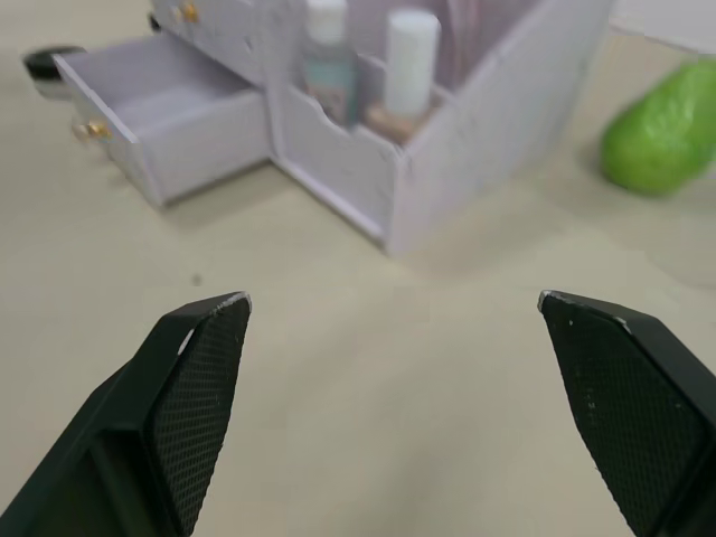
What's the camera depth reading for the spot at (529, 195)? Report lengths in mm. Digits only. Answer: 313
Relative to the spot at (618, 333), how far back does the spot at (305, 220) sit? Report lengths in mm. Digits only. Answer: 212
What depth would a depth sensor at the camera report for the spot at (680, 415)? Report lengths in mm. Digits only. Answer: 61
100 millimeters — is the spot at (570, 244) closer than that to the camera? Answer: Nope
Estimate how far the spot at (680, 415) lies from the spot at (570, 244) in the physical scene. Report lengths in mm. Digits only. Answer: 238
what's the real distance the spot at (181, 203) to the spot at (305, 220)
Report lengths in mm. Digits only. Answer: 87
